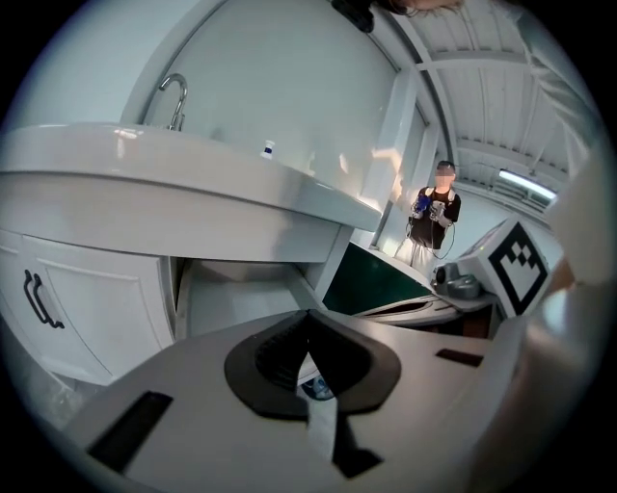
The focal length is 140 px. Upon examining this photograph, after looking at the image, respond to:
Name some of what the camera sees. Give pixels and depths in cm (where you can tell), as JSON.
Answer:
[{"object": "drawer", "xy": [240, 294], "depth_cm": 28.8}, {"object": "dark handle", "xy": [38, 299]}, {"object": "person", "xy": [437, 216]}]

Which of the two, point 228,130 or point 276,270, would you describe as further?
point 228,130

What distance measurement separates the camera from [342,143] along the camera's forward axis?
87.8cm

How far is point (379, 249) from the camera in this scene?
1930 mm

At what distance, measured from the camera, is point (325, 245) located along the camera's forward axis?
28.6cm

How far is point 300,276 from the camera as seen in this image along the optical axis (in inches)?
13.61

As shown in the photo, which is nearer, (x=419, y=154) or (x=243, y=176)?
(x=243, y=176)

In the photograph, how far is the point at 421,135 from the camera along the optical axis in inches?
55.04

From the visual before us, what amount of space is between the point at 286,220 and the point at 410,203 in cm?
206.3

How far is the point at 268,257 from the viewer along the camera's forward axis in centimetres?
22.6

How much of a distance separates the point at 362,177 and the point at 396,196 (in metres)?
0.765

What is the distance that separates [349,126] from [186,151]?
3.728 ft

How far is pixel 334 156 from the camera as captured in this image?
34.95 inches

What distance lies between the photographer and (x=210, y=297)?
9.66 inches

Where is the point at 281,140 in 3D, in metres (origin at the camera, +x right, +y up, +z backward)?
(-0.134, 0.546, -0.671)

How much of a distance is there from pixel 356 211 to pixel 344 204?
0.034 metres

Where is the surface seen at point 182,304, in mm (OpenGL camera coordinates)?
(-172, -86, -158)
